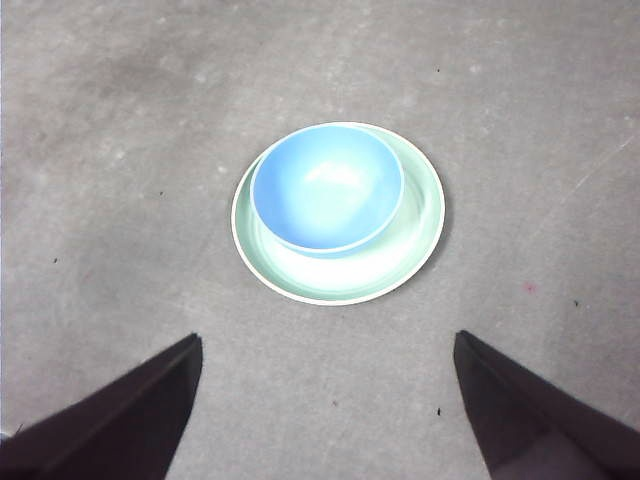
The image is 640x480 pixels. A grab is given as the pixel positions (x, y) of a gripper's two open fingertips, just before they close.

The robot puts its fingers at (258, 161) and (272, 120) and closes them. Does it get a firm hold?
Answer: No

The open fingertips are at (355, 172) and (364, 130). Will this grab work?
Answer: Yes

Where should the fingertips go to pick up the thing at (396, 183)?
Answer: [[253, 164], [299, 190]]

